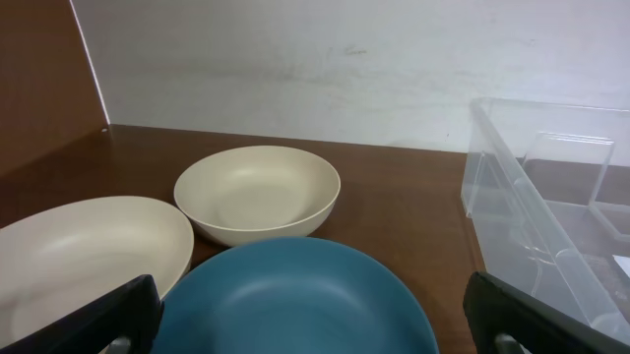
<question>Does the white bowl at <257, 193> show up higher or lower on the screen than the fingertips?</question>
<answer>Higher.</answer>
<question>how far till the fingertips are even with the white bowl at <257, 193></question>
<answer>0.329 metres.</answer>
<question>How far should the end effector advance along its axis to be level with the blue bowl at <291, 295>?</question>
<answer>0.144 metres.</answer>
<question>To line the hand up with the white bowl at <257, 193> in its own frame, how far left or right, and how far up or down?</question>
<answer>0.084 metres to the left, then 0.148 metres down.</answer>
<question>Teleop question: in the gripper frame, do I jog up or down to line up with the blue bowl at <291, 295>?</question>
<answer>Down.</answer>
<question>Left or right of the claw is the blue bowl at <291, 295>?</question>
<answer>Left.</answer>
